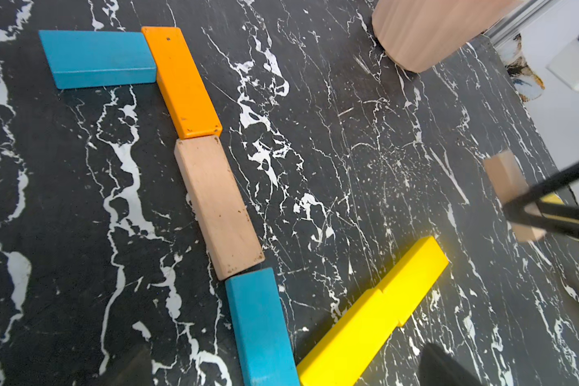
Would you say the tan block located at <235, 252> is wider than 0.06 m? nope
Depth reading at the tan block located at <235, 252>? 0.174 m
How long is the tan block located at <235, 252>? 0.088 m
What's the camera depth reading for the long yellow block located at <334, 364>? 0.177 m
